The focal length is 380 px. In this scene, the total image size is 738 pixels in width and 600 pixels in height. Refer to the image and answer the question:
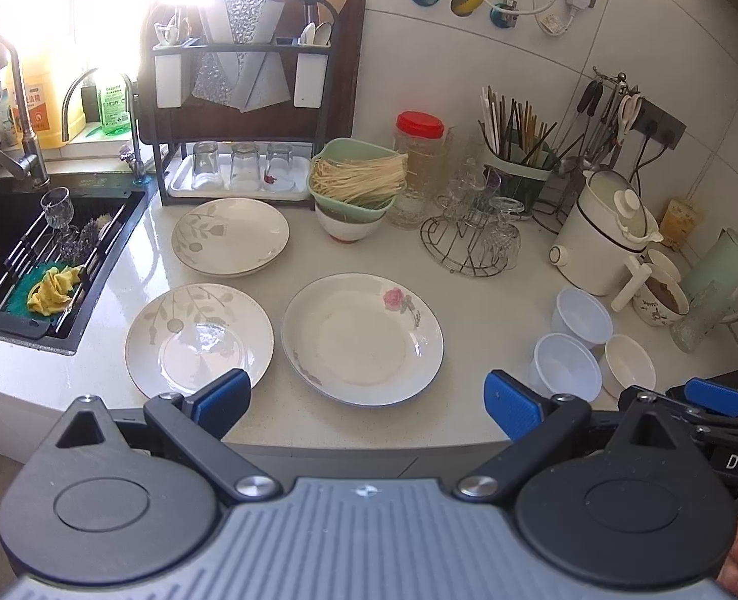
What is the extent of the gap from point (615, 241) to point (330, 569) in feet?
2.291

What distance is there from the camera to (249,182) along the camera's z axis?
66.5cm

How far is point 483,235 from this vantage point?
0.588 m

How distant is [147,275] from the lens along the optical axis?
1.627ft

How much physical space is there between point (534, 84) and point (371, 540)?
84.3 cm

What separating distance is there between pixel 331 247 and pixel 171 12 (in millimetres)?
473

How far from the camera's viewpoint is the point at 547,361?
1.655 ft

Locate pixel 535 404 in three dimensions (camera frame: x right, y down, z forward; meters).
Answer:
(0.050, 0.032, 0.103)

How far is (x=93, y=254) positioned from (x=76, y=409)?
602 millimetres

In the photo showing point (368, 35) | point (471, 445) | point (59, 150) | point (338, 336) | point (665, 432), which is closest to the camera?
point (665, 432)

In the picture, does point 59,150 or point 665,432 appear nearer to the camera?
point 665,432

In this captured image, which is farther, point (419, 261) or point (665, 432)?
point (419, 261)

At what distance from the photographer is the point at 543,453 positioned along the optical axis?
0.070 meters

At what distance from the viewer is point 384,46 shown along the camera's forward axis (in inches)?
23.08

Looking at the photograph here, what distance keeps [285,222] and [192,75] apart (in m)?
0.286

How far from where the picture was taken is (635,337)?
60.9cm

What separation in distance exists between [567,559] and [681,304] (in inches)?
34.36

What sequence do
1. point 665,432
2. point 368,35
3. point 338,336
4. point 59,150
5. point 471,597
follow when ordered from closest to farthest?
point 471,597 → point 665,432 → point 338,336 → point 368,35 → point 59,150

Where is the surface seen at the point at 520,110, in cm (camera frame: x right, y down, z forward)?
(29.5, -36.5, 62.9)

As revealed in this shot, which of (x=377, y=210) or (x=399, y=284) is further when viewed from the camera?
(x=399, y=284)

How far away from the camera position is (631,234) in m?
0.542

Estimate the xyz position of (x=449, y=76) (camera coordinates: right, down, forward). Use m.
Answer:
(0.159, -0.435, 0.636)

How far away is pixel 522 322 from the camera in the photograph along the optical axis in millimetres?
577
